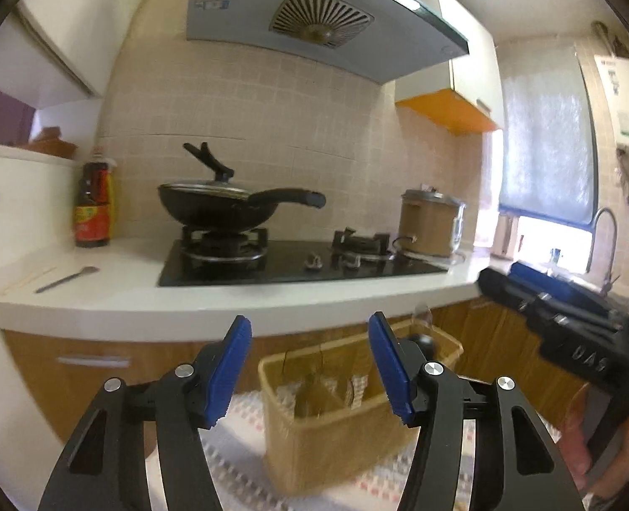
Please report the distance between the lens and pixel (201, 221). 20.4 inches
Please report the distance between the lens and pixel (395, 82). 40.3 inches
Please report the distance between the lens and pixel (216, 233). 23.6 inches
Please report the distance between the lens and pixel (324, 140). 37.6 inches
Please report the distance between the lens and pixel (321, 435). 5.4 inches
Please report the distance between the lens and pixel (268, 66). 30.7 inches
